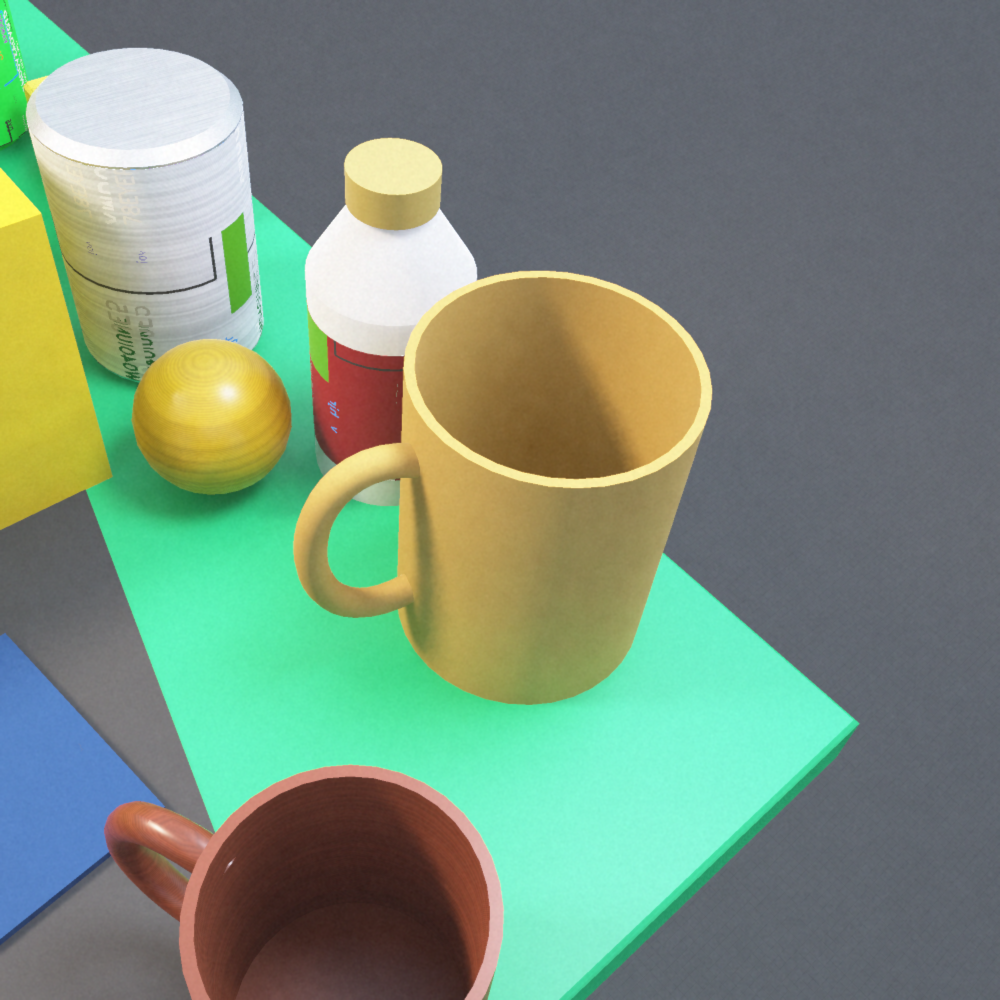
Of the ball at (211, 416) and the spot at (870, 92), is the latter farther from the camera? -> Yep
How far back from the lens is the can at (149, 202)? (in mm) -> 386 mm from the camera.
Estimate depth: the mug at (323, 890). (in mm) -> Roughly 315 mm from the viewpoint.
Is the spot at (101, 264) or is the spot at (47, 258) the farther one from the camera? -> The spot at (101, 264), by depth.
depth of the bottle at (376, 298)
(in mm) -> Estimated at 355 mm.
